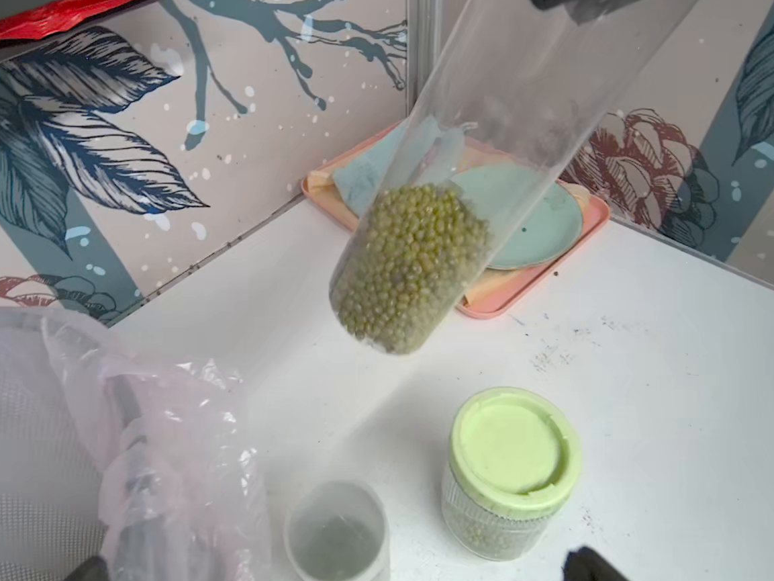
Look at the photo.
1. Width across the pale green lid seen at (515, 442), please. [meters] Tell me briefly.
The pale green lid seen at (515, 442) measures 0.077 meters across.
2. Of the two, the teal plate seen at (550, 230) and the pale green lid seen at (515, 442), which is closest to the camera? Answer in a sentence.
Looking at the teal plate seen at (550, 230) and the pale green lid seen at (515, 442), the camera sits closer to the pale green lid.
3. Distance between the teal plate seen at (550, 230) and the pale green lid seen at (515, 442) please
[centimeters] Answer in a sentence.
Measured in 3D, the distance from the teal plate seen at (550, 230) to the pale green lid seen at (515, 442) is 37.4 centimeters.
